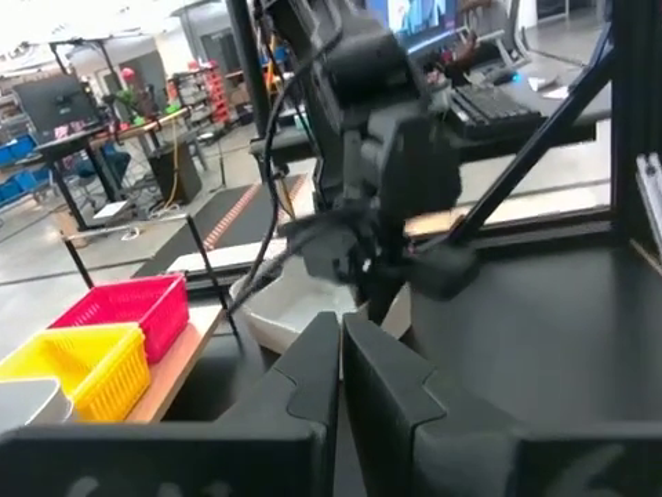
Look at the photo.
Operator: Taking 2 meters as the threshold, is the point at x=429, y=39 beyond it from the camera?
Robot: no
